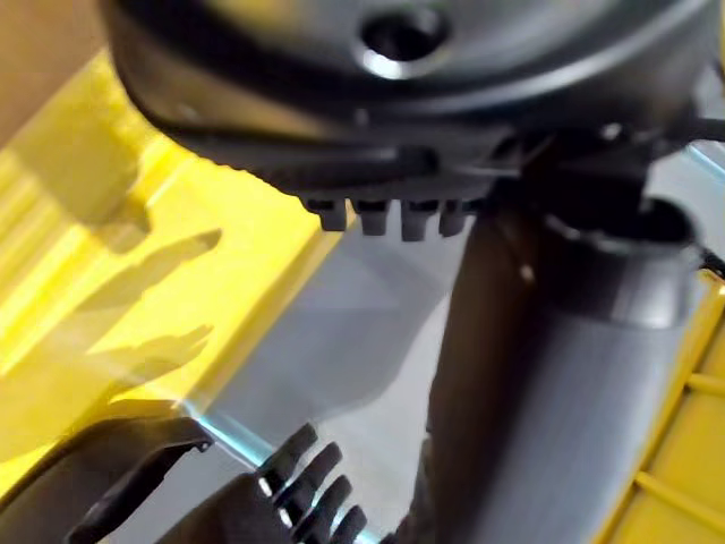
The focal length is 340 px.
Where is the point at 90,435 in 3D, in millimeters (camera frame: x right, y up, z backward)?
(-162, -81, -191)

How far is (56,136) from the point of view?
0.11 meters

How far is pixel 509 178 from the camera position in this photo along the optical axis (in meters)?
0.05

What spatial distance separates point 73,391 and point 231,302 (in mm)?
91

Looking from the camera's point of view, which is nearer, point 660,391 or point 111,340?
point 660,391

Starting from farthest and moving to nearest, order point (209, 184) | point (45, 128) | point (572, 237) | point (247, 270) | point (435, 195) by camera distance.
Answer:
point (247, 270) > point (209, 184) > point (45, 128) > point (435, 195) > point (572, 237)

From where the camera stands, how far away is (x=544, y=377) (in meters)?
0.05

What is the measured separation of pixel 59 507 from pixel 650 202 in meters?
0.26

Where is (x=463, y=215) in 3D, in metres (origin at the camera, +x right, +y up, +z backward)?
(0.022, 0.019, -0.086)

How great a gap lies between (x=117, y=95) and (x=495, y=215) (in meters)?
0.13

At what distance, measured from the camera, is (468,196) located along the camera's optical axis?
0.211 feet

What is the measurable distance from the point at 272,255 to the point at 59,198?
0.403ft

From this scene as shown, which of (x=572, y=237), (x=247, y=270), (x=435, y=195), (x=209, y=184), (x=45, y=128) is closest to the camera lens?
(x=572, y=237)

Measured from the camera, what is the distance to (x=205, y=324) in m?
0.22

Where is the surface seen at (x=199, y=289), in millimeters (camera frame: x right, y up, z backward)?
(-101, 1, -193)

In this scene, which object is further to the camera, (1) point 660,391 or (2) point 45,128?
(2) point 45,128

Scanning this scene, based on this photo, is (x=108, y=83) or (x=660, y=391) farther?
(x=108, y=83)

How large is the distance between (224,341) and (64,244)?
137mm

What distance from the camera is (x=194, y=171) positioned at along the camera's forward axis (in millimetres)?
153

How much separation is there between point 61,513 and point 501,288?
23.8 centimetres

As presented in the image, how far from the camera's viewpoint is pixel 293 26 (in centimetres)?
4.0

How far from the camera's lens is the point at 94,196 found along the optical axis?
0.414ft

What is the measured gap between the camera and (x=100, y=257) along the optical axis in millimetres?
143
